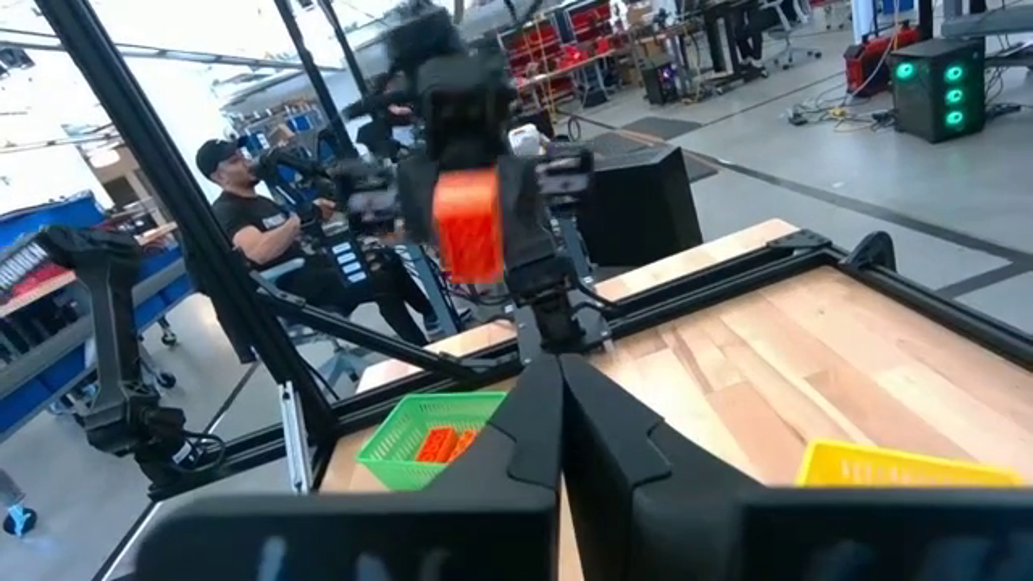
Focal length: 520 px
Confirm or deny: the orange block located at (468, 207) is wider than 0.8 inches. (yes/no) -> Yes.
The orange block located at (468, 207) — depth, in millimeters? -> 301 millimeters.
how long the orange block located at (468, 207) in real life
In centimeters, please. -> 6.8 centimeters.
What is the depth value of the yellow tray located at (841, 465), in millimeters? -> 365 millimeters.
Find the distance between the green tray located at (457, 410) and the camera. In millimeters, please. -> 605 millimeters.
